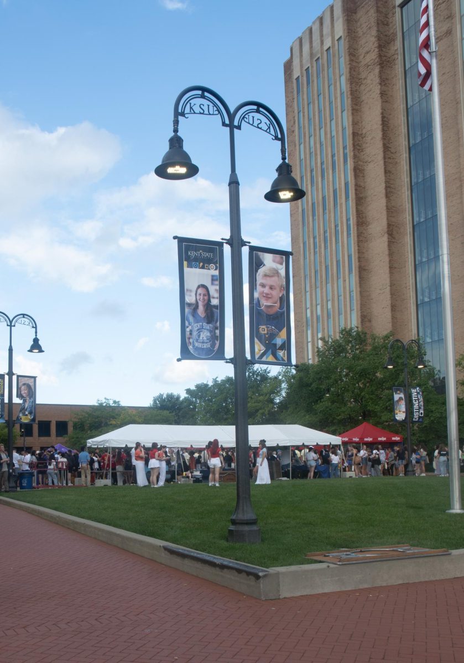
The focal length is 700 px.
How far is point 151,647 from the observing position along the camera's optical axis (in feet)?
19.0

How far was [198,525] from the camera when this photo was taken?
12258 mm

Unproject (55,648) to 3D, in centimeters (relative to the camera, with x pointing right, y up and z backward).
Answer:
(-145, -260, -578)

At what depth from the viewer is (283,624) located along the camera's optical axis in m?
6.45

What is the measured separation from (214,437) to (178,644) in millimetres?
27978

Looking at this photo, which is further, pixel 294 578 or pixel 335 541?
pixel 335 541

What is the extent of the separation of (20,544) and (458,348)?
47928mm

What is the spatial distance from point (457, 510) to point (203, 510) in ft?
16.6

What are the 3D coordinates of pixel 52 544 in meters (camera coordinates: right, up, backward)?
(-3.03, -3.59, -11.87)

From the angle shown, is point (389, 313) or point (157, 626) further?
point (389, 313)

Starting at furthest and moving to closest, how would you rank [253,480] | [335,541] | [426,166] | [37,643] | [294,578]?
[426,166] > [253,480] > [335,541] > [294,578] > [37,643]

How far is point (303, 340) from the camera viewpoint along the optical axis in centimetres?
7394

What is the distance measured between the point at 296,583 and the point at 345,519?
5.22 meters

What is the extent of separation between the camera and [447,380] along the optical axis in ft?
47.8

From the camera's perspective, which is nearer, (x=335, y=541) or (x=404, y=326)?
(x=335, y=541)

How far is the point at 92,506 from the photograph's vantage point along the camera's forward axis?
16641mm

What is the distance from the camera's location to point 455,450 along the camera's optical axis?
1419cm

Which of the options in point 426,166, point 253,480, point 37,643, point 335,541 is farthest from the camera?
point 426,166

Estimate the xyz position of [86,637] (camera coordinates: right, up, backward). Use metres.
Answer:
(-1.26, -2.66, -6.11)

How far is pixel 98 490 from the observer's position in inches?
933

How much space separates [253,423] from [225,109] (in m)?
65.9

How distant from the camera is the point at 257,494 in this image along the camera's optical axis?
18.2 m

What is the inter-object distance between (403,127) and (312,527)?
60086mm
